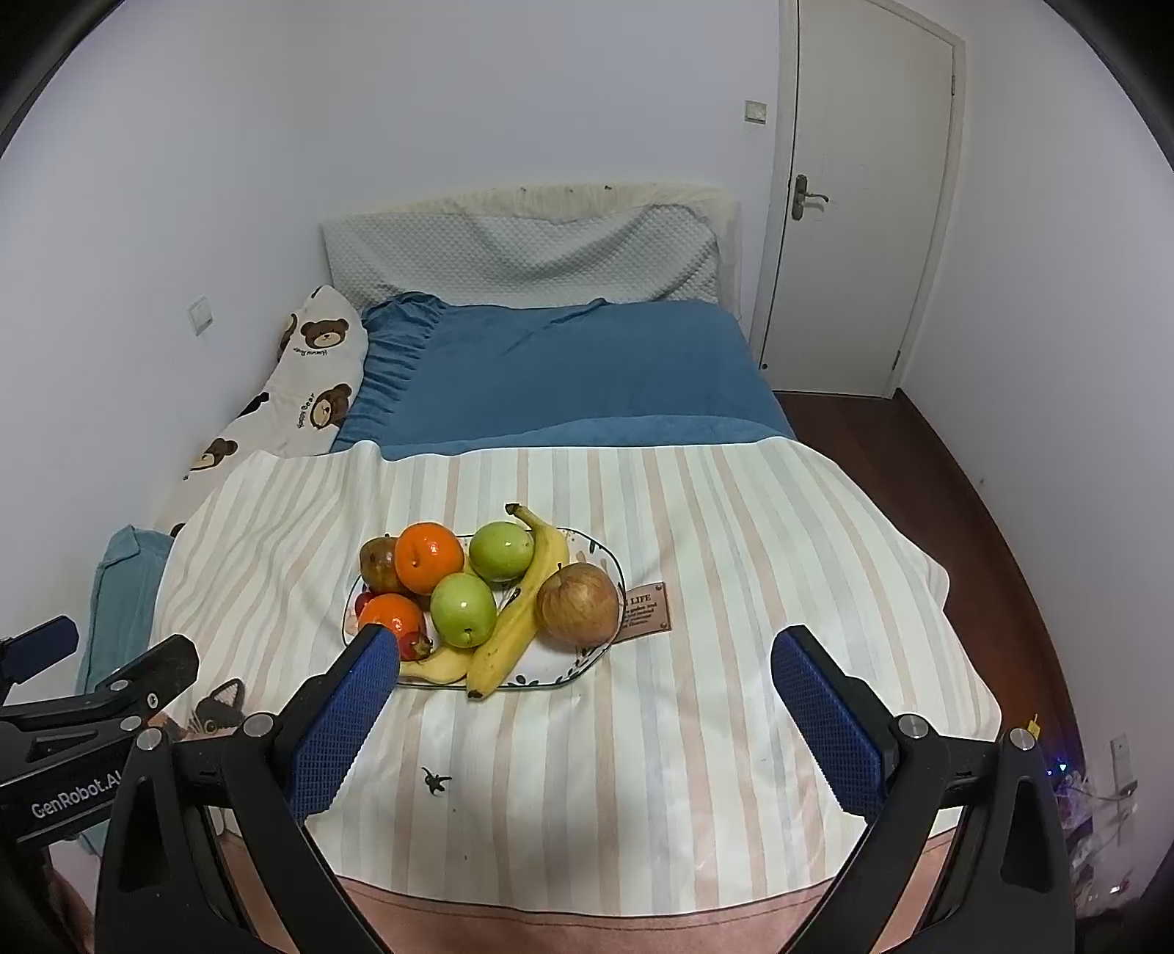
If something were placed exactly halfway between the brownish pear and the reddish apple, would it appear to the right of the brownish pear?
=> yes
If this camera image were flipped horizontally twice, which side of the brownish pear would the reddish apple be on: left or right?
=> right
